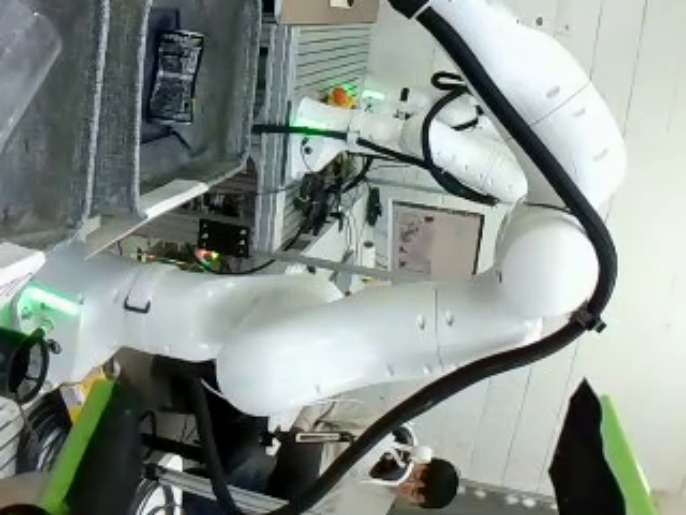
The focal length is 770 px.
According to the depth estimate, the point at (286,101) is 1.8 m from the camera.
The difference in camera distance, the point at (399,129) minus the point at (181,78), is 1.5 m.
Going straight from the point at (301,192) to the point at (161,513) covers 1.1 m.
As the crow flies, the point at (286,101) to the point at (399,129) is 0.6 m.
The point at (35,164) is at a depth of 0.6 m.
